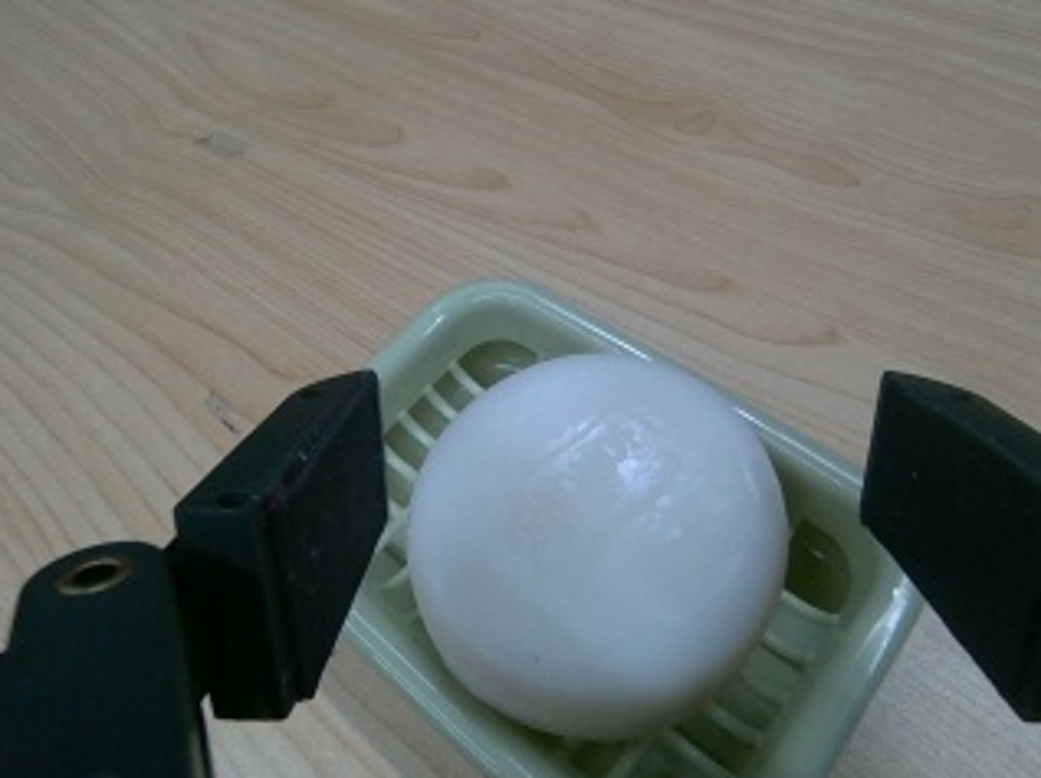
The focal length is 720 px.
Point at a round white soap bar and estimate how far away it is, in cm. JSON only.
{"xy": [599, 510], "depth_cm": 11.7}
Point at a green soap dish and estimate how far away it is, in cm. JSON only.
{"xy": [770, 730], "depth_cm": 12.0}
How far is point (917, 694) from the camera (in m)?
0.144
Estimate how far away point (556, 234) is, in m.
0.225
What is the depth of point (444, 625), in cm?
11.4
